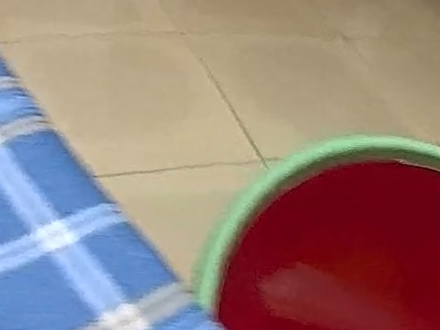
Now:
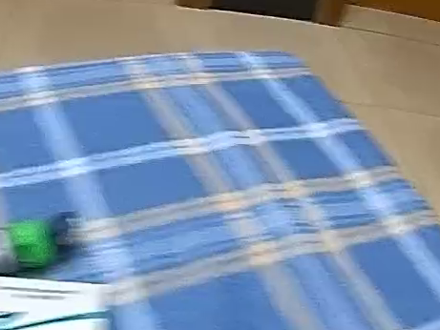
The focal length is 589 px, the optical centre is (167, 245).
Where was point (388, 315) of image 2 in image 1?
out of view
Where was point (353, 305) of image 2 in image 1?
out of view
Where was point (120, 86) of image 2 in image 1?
out of view
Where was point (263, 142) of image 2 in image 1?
out of view
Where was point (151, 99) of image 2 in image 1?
out of view
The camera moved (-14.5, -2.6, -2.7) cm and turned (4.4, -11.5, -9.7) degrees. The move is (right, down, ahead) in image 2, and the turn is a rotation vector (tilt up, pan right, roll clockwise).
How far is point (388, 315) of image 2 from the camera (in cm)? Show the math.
Match in image 1: out of view, so can't triangulate
Depth ≈ 25.4 cm
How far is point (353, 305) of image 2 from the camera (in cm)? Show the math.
Match in image 1: out of view, so can't triangulate
Depth ≈ 25.6 cm
